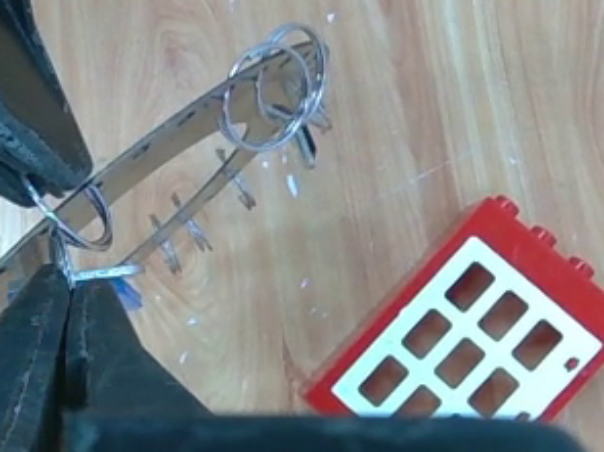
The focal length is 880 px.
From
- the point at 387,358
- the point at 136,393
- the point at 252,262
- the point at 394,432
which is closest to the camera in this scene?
the point at 394,432

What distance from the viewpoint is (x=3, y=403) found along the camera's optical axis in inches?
3.38

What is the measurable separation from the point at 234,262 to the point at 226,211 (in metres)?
0.020

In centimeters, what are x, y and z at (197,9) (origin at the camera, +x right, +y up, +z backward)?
(-4.3, 8.9, -35.7)

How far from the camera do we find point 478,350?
317 mm

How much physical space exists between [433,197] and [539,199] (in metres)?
0.039

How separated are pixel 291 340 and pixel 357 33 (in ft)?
0.408

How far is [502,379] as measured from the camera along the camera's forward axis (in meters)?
0.316

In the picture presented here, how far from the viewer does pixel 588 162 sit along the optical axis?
361 mm

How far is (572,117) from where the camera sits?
1.191 feet

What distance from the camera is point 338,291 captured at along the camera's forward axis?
0.349 meters

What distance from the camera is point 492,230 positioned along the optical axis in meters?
0.322

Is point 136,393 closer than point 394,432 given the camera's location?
No

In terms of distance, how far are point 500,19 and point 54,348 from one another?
298 mm

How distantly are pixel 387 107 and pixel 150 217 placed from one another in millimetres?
103

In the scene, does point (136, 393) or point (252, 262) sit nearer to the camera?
point (136, 393)

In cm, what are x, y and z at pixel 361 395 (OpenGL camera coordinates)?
(1.8, -5.7, -31.1)

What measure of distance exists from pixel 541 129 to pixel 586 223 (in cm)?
3.9

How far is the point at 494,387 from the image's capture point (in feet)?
1.035

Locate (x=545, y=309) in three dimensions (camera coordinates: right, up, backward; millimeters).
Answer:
(78, -27, -319)

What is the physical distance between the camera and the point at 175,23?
0.356m

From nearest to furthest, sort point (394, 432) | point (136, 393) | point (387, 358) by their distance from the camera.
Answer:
point (394, 432) < point (136, 393) < point (387, 358)
